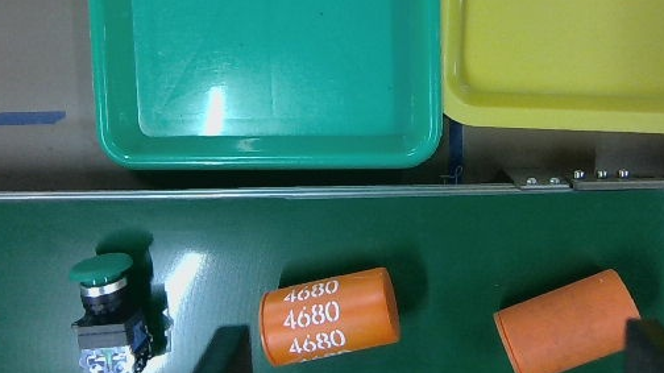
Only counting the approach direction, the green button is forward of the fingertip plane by 9 in.
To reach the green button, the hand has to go left.
